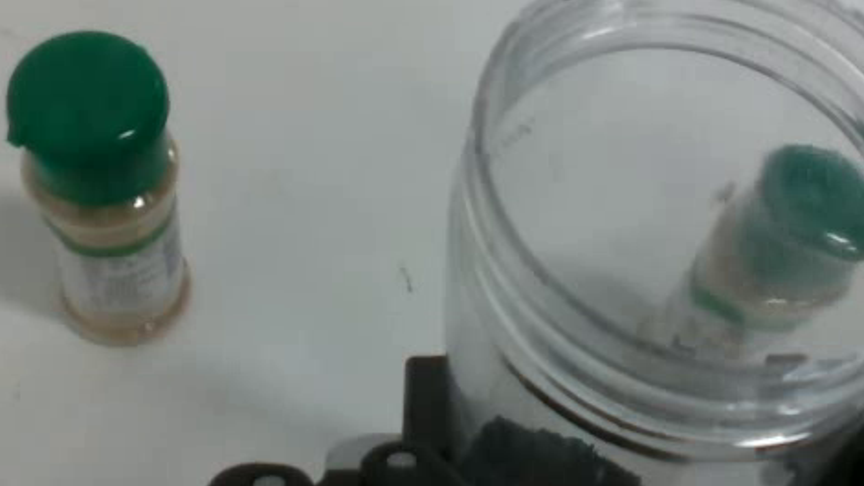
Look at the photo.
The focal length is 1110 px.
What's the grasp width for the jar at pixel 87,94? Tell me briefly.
35 millimetres, roughly.
